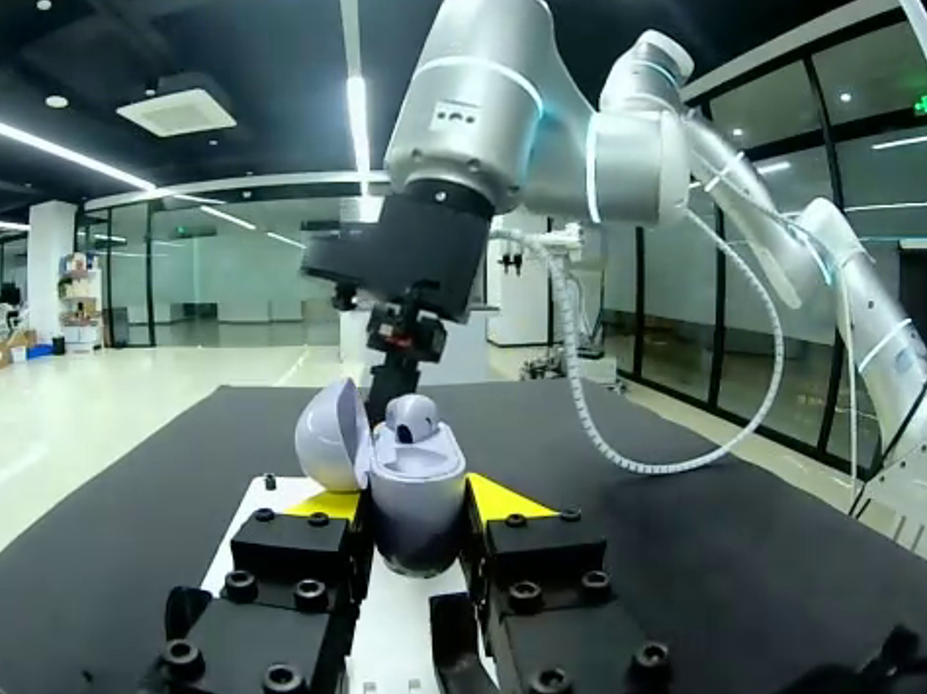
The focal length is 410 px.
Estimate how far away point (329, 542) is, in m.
0.082
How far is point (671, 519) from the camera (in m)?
0.256
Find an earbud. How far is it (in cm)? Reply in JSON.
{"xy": [413, 413], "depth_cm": 12.6}
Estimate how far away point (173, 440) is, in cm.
41.2
